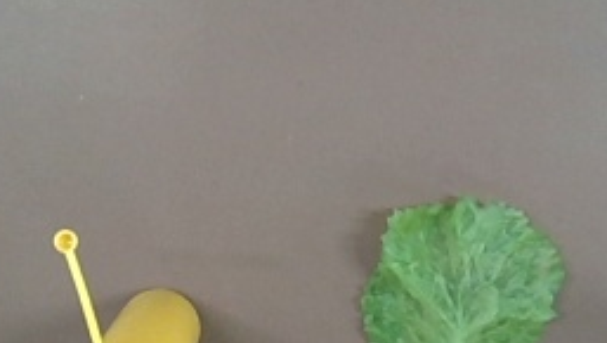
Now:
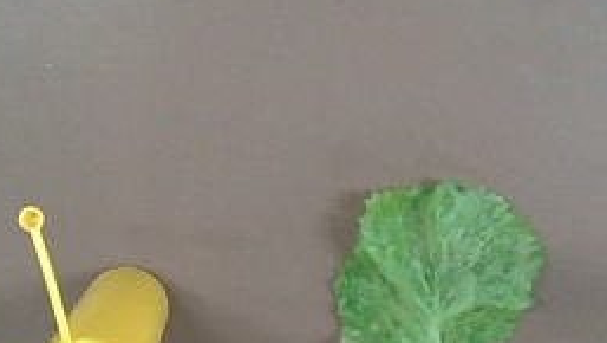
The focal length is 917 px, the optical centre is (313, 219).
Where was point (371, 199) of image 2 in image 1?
[394, 217]
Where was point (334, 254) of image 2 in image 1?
[359, 271]
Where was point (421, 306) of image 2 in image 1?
[445, 320]
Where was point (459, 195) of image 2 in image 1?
[479, 210]
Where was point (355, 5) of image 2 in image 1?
[372, 31]
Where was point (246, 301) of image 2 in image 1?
[275, 319]
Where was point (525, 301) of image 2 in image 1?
[548, 313]
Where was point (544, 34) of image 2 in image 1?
[557, 52]
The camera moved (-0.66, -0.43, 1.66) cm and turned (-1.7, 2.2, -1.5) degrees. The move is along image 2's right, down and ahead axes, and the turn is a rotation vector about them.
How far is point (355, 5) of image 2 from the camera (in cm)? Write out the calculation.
Same point in image 1: (372, 31)
Lens distortion: small
With the camera's turn undone = (372, 31) rotated by (1.7, -2.2, 1.5) degrees = (342, 4)
Shift in x = 342 − 355 = -13 px
Pixels from centre = 342 − 313 = 29 px
Depth = (focal length × move right − pixels from centre × move ahead) ÷ shift = (917 × (-0.66) − 29 × 1.66) ÷ (-13) = (-605.22 − 48.14) ÷ (-13) = -653.36 ÷ (-13) = 50.3 cm
